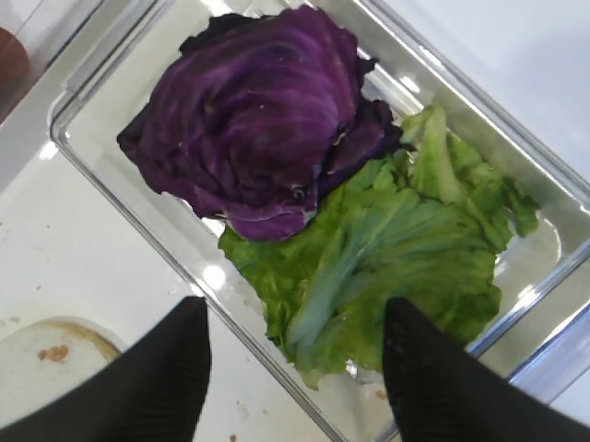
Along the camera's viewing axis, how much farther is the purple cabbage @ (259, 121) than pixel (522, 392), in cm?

11.8 centimetres

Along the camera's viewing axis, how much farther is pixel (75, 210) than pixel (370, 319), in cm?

5.9 centimetres

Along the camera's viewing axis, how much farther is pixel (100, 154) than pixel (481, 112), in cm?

5.2 centimetres

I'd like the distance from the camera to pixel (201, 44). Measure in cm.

20.9 centimetres

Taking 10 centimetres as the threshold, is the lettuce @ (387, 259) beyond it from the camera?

yes

